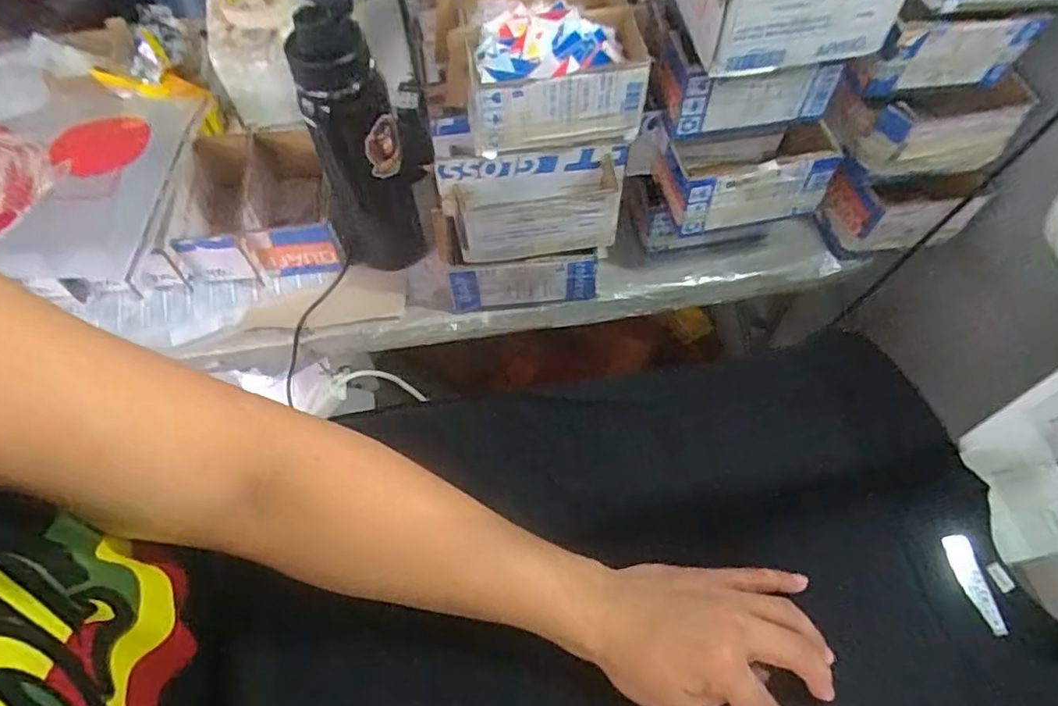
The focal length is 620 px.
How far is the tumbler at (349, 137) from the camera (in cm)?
62.1
